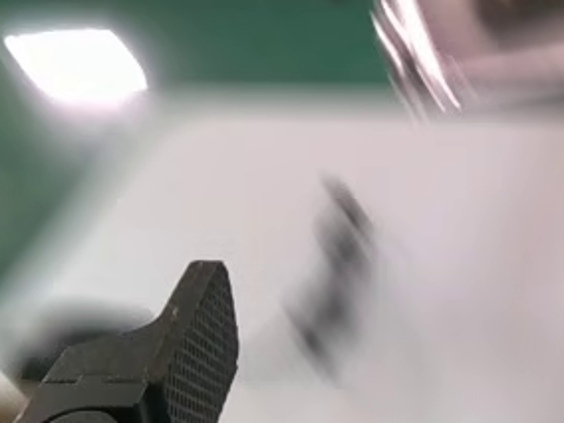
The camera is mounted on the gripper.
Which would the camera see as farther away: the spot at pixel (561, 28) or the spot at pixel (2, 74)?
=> The spot at pixel (2, 74).
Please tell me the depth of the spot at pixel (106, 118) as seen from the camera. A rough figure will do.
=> 245 centimeters.
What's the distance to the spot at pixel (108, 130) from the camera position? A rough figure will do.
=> 240 centimeters.
